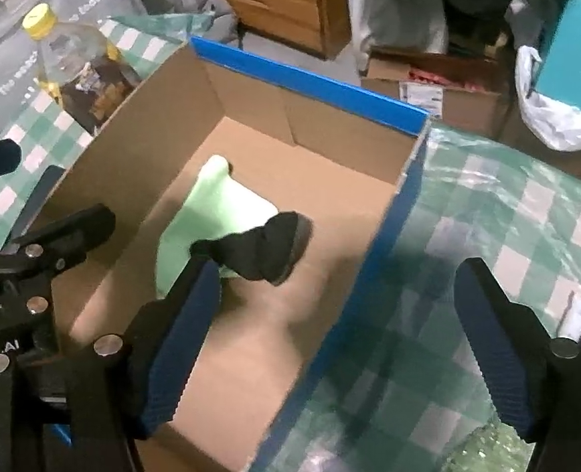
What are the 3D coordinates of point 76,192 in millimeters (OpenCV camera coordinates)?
(-174, -28, 302)

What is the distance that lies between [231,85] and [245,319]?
8.08 inches

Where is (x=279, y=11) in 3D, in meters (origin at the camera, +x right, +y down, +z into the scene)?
(-0.033, -0.488, 0.810)

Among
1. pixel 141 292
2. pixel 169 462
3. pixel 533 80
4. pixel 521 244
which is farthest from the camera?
pixel 533 80

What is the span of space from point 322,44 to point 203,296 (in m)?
0.847

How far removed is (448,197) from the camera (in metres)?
0.331

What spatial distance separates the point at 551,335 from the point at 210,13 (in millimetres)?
647

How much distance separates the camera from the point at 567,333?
26.9 cm

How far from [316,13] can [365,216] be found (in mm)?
590

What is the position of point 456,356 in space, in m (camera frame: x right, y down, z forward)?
(0.121, 0.095, 0.285)

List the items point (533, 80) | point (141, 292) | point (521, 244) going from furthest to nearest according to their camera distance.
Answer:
point (533, 80) → point (141, 292) → point (521, 244)

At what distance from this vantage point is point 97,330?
1.145 feet

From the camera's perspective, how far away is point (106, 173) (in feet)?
1.057

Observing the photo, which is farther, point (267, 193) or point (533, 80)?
point (533, 80)

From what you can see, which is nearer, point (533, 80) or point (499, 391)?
point (499, 391)

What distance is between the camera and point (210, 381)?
1.042ft

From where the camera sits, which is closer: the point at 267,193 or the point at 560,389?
the point at 560,389

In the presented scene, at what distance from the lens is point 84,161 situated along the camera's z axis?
0.296m

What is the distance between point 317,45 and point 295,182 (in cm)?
59.0

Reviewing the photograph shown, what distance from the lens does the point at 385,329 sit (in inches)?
11.89

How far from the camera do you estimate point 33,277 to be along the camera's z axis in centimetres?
12.2

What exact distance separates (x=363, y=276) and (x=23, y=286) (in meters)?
0.179

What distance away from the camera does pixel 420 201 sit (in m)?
0.340
